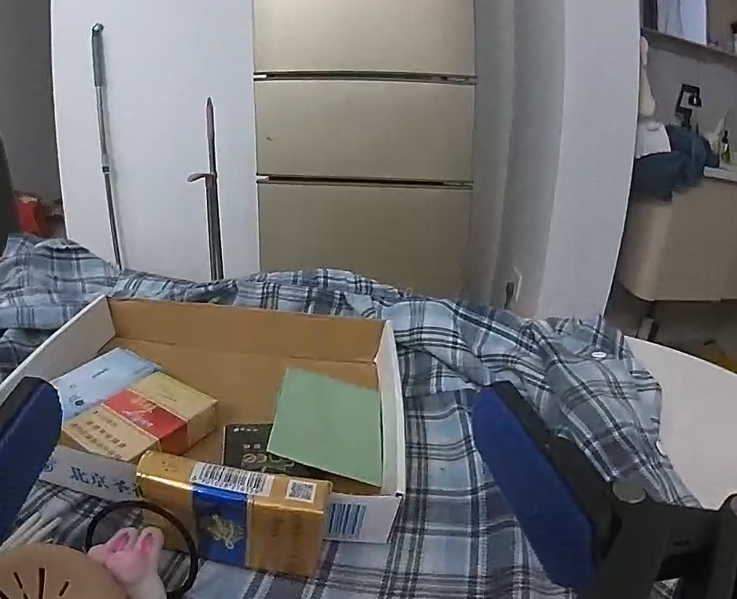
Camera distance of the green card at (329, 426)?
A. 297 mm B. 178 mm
A. 297 mm
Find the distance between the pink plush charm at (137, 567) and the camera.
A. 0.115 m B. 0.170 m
B. 0.170 m
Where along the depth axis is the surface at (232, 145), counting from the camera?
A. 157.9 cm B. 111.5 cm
A. 157.9 cm
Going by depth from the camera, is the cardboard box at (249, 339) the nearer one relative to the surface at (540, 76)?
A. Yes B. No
A. Yes
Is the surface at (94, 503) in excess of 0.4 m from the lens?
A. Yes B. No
B. No
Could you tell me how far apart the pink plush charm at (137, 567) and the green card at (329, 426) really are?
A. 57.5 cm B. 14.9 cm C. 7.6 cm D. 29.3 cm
B. 14.9 cm
